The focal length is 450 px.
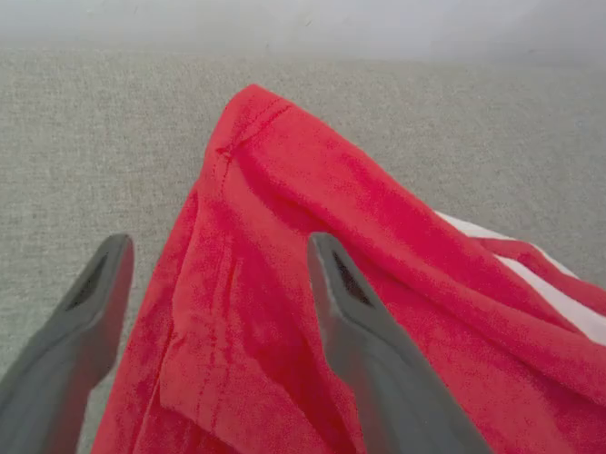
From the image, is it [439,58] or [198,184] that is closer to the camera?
[198,184]

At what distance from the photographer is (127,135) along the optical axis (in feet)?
0.666

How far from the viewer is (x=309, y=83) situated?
0.886 ft

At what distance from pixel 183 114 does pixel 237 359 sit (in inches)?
5.10

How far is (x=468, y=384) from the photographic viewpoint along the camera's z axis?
173 mm

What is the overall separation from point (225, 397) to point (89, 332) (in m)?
0.080

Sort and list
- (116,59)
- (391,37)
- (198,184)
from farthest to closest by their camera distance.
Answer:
(391,37)
(116,59)
(198,184)

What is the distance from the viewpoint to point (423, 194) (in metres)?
0.250

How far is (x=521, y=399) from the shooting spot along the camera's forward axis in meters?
0.177

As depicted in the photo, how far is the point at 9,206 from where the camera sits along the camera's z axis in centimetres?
16.3

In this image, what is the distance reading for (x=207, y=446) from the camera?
0.139 meters

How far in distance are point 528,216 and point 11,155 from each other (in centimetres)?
26.6

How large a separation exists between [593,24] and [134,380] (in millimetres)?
489

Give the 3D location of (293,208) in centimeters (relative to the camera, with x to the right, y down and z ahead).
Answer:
(-0.5, -0.8, 19.1)

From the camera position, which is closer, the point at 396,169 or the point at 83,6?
the point at 396,169

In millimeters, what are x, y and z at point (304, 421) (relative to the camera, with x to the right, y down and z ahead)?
(0, 61, 148)

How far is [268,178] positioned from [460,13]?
0.284 m

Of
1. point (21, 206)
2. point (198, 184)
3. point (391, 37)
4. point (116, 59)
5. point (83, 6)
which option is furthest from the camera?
point (391, 37)

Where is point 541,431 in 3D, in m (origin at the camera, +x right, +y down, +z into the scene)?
(0.081, 0.070, 0.173)

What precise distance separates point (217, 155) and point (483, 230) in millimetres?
136

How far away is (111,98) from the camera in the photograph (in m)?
0.213

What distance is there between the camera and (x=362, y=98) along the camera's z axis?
0.282 m

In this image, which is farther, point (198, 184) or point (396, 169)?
point (396, 169)
